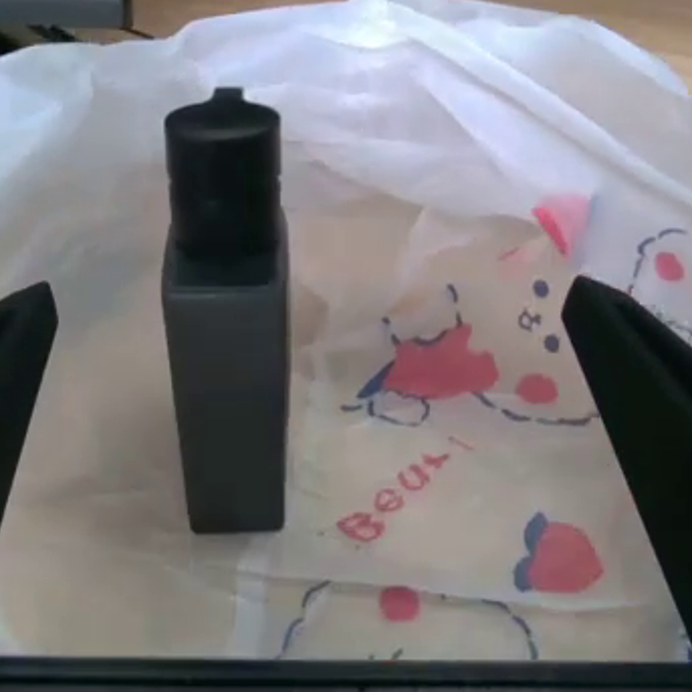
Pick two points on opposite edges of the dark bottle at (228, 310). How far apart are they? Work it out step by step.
Physical size: about 3.1 cm
Endpoints: (164, 313), (287, 309)
Size in pixels = sqrt((287 - 164)^2 + (313 - 309)^2) = 123 px
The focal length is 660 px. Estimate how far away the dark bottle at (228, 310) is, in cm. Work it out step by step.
Depth = focal length * physical size / size in pixels = 660 * 3.1 / 123 = 16.6 cm
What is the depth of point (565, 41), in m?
0.235
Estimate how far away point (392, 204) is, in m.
0.288
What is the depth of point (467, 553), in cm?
21.4
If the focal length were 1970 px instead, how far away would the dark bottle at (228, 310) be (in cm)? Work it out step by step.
Depth = focal length * physical size / size in pixels = 1970 * 3.1 / 123 = 49.7 cm
